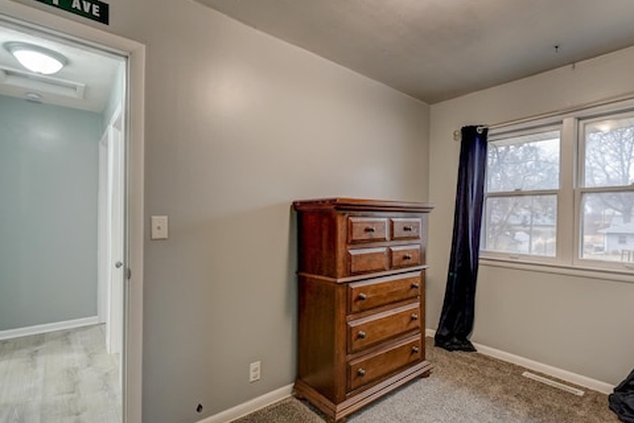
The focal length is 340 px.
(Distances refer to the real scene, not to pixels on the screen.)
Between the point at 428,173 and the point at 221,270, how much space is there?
2325 mm

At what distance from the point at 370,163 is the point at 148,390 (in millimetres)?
2146

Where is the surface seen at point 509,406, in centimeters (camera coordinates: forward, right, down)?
(204, 125, 126)

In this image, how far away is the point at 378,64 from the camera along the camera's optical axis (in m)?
2.57

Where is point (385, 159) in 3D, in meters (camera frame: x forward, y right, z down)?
(2.95, 0.61, -0.46)

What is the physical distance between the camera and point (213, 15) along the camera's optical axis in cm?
199

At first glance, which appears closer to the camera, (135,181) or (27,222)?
(135,181)

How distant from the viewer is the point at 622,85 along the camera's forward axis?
7.11 feet

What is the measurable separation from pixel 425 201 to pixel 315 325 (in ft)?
6.22

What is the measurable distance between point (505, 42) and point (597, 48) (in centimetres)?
65

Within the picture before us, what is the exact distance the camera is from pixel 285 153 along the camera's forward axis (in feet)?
7.45

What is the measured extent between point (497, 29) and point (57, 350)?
14.2ft

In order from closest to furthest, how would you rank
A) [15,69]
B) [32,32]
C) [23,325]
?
[32,32]
[15,69]
[23,325]

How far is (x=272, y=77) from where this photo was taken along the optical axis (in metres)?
2.22

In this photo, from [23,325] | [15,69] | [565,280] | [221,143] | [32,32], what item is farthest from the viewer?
[23,325]

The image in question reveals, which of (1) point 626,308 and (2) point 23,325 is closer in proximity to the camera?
(1) point 626,308

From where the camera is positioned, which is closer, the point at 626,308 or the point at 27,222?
the point at 626,308

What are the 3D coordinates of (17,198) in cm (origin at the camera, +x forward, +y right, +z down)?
(359, -296, -12)

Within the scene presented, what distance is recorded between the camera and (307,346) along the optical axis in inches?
86.8

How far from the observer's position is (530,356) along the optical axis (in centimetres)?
259

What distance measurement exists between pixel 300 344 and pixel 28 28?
6.99ft

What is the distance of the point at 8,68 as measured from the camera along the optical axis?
283 centimetres

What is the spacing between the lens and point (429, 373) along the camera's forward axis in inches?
98.3
